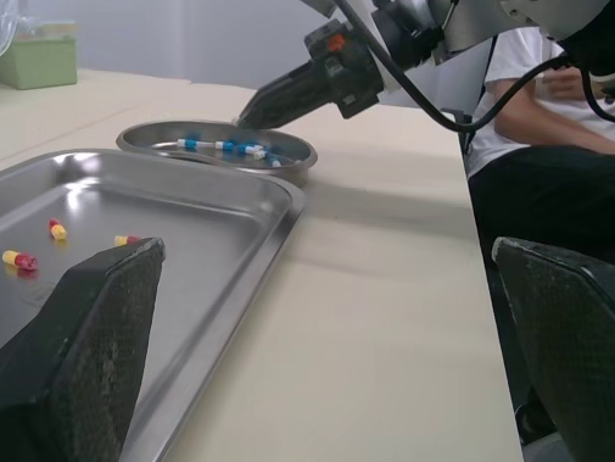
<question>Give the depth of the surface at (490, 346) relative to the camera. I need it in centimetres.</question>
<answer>Maybe 24.2 cm.</answer>
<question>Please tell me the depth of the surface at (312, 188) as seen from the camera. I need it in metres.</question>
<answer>Depth: 0.392 m.</answer>
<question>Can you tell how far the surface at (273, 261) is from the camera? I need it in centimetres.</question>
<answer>Estimated at 26.1 cm.</answer>
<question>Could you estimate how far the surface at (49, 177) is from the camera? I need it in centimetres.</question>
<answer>Maybe 34.6 cm.</answer>
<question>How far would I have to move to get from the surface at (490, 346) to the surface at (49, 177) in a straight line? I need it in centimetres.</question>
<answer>Just about 31.5 cm.</answer>
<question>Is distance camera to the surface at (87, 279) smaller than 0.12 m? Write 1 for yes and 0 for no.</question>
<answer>1</answer>
